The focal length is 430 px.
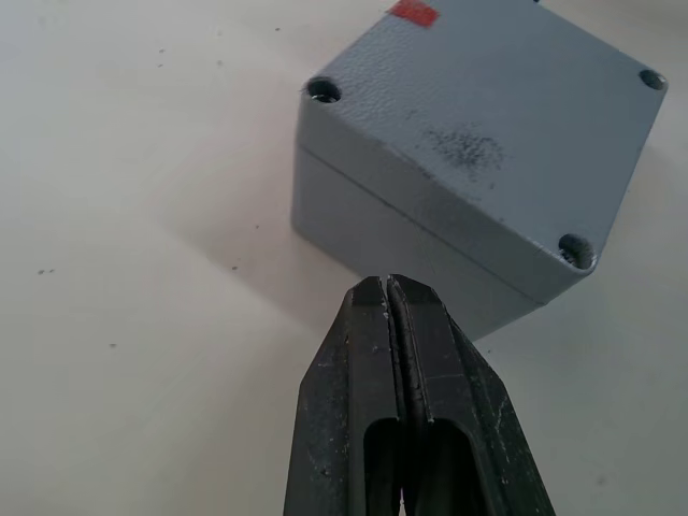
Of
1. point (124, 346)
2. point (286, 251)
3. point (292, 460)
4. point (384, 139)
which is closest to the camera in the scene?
point (292, 460)

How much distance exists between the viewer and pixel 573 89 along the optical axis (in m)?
0.111

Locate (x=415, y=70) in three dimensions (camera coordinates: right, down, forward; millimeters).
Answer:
(17, -45, 103)

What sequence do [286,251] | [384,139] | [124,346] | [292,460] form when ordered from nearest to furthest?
[292,460] < [384,139] < [124,346] < [286,251]

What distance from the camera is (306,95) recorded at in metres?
0.093

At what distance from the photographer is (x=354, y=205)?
0.111 m

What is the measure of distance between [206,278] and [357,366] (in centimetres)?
7.8

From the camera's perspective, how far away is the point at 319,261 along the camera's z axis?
0.137m

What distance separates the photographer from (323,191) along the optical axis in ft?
0.374

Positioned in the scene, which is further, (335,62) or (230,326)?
(230,326)

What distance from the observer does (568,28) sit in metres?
0.124

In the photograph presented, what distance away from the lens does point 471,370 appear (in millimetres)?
65

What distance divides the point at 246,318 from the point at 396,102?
2.87 inches

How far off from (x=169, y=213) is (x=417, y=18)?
94 millimetres

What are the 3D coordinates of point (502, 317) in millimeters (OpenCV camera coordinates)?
(41, 16, 111)

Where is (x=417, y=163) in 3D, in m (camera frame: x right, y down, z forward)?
(0.015, -0.020, 0.090)

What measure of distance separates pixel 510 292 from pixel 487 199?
0.027 metres

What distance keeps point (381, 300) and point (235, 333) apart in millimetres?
56

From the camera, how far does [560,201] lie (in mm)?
92

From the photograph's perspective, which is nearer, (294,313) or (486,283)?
(486,283)

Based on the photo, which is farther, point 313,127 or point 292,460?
point 313,127

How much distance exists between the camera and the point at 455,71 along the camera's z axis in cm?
10.6

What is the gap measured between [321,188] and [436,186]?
1.36 inches
